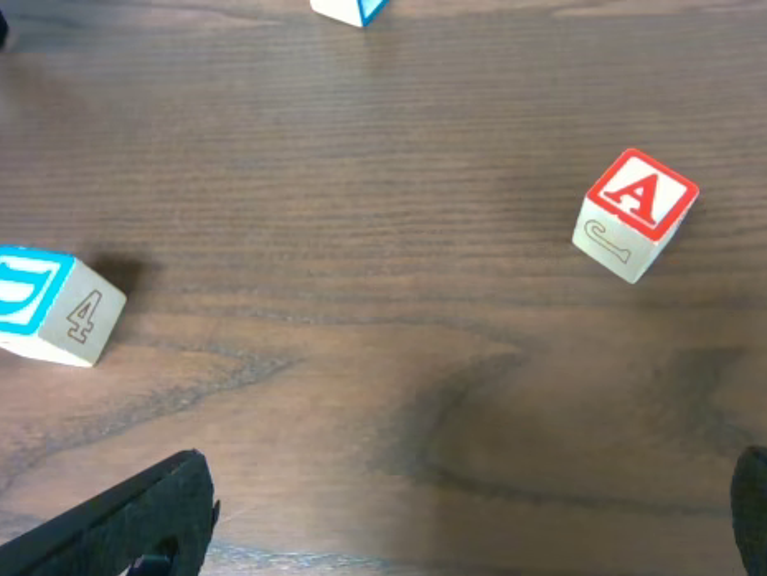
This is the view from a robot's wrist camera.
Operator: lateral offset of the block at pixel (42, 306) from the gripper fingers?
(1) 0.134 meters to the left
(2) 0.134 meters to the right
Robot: 1
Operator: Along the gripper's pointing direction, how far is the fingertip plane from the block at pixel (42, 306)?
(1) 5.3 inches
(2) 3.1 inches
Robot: 2
